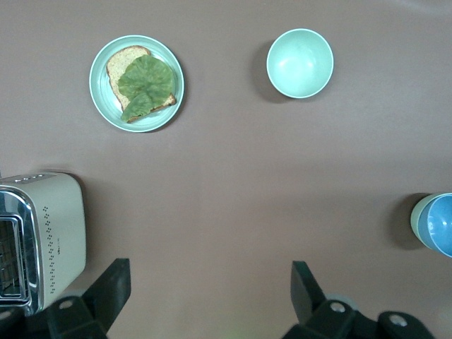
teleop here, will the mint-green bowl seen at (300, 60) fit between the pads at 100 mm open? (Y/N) N.
